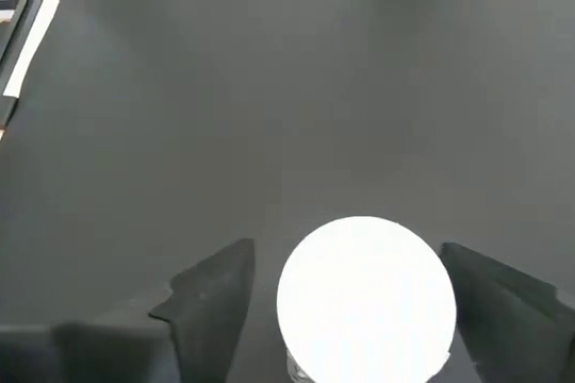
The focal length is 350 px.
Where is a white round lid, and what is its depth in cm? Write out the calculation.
Location: (366, 302)
Endpoints: (277, 300), (454, 300)
Size in the image = 454 - 277 = 177 px
Real size ~ 4.4 cm
Depth = focal length * real size / size in the image = 350 * 4.4 / 177 = 8.7 cm
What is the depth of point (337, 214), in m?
0.211
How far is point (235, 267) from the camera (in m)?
0.084
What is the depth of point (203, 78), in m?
0.257
